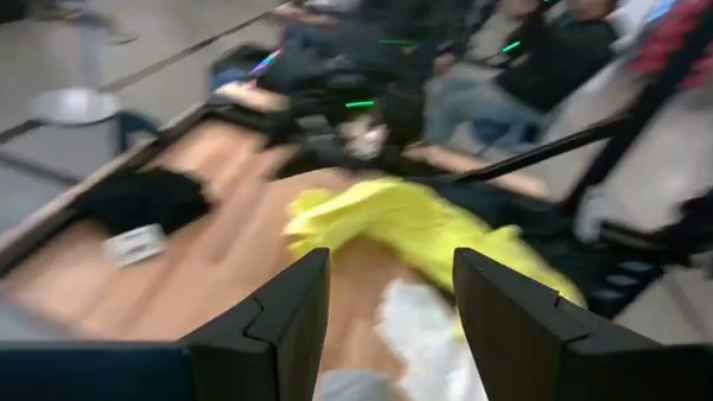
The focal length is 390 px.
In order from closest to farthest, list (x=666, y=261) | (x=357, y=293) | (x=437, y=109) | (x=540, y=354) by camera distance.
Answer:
1. (x=540, y=354)
2. (x=357, y=293)
3. (x=666, y=261)
4. (x=437, y=109)

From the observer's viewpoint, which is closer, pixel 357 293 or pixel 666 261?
pixel 357 293

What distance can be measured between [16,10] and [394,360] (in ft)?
12.34

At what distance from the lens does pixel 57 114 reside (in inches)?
83.25

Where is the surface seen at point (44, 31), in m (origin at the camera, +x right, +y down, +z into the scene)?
(-2.299, -1.246, 2.841)

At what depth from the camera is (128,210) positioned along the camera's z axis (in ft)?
1.52

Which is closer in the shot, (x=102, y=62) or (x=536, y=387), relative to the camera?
(x=536, y=387)

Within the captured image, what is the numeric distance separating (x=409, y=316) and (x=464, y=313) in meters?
0.39

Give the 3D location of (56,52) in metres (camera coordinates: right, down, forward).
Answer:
(-2.074, -1.021, 2.661)

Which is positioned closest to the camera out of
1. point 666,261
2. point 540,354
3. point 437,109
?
point 540,354

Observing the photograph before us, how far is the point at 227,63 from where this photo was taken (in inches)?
73.22

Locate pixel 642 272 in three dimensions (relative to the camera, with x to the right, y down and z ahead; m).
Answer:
(0.579, 0.146, 0.761)

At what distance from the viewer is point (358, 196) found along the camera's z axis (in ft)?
1.88

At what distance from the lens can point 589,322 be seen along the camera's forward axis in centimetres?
6.4

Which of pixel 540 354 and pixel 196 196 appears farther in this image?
pixel 196 196

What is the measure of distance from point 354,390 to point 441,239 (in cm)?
25.3

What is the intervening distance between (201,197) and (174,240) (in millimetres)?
71

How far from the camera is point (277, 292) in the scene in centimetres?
7.6

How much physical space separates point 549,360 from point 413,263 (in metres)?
0.51

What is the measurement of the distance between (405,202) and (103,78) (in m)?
2.77

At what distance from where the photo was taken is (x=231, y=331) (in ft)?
0.20

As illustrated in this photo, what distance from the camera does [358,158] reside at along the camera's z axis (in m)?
0.72

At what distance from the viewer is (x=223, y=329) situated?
6.2 cm
